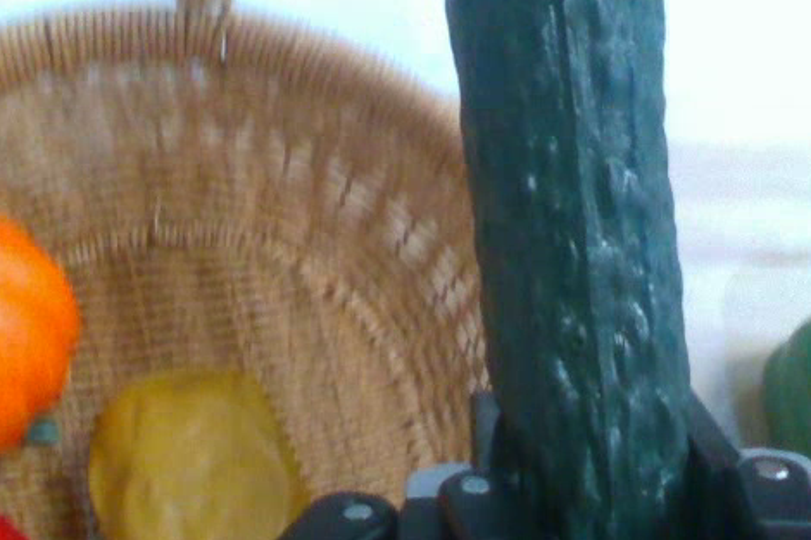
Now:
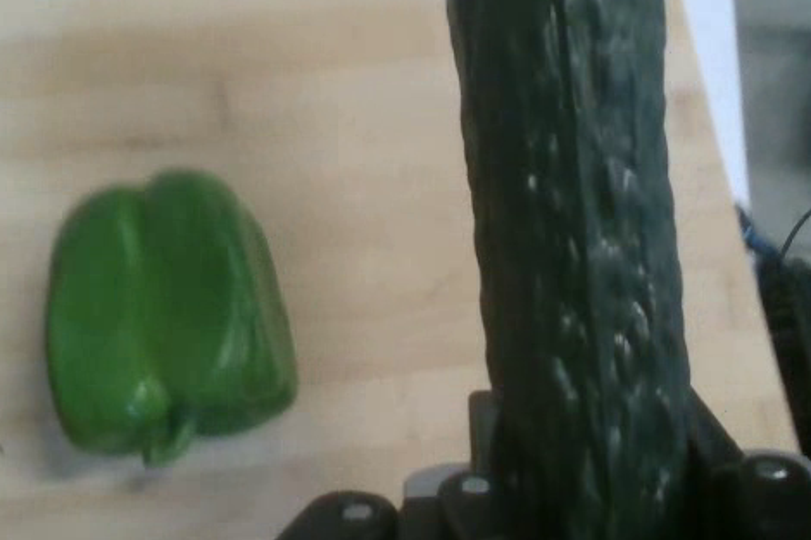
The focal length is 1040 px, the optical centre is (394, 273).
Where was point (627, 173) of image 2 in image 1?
moved
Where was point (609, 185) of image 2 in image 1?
moved
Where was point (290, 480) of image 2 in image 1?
out of view
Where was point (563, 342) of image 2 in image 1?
moved
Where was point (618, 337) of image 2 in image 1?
moved
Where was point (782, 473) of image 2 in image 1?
on the gripper
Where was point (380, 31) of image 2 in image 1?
out of view
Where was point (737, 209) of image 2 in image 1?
out of view
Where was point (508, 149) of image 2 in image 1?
moved
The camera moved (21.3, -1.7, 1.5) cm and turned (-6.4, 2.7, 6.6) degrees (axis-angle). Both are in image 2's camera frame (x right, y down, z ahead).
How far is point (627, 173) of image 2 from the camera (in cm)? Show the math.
In image 1: it moved, so can't triangulate
Depth ≈ 14.0 cm
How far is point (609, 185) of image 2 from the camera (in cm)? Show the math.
In image 1: it moved, so can't triangulate
Depth ≈ 13.9 cm
